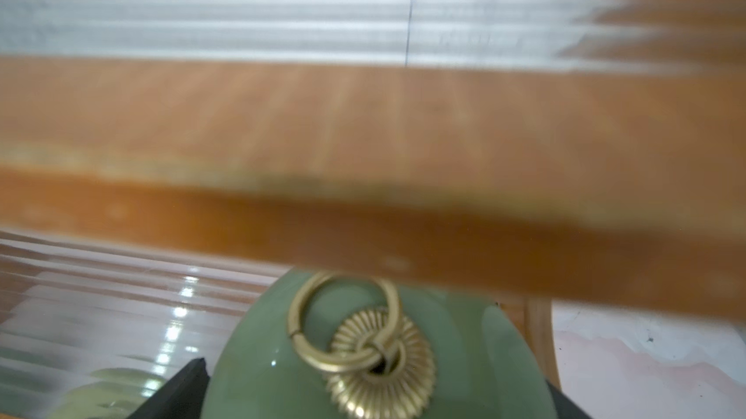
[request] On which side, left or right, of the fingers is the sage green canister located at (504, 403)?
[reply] Right.
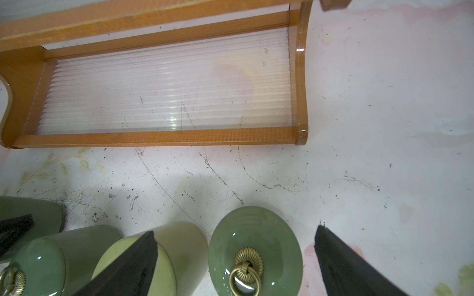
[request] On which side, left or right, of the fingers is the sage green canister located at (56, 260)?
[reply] Left.
